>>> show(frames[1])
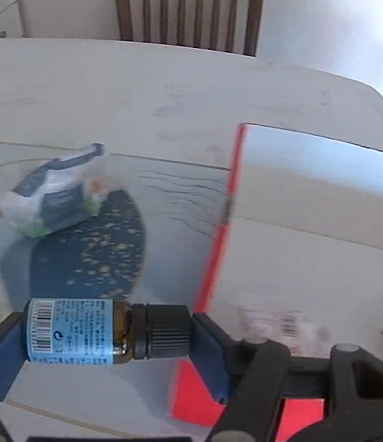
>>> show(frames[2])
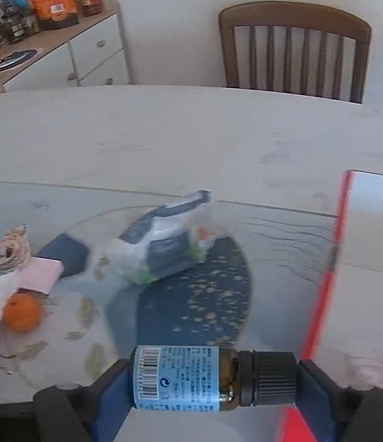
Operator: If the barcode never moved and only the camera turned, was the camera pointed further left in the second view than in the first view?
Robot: Yes.
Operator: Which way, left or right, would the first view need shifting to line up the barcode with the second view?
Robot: Right.
